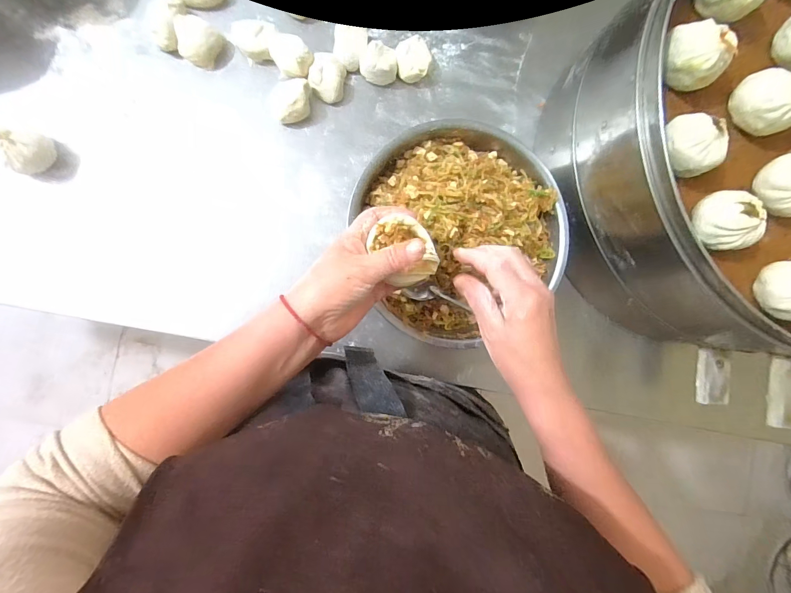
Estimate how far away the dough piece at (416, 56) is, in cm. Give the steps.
Edge pixels: (413, 35), (413, 83)
Actual size ~ 6.4 cm
Size in pixels = 83 - 35 = 48 px
Focal length ~ 370 px
Distance = focal length * actual size / size in pixels = 370 * 6.4 / 48 = 49.3 cm
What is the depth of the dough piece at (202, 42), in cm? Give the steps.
Edge pixels: (199, 17), (199, 67)
Actual size ~ 6.2 cm
Size in pixels = 67 - 17 = 50 px
Distance = focal length * actual size / size in pixels = 370 * 6.2 / 50 = 45.9 cm
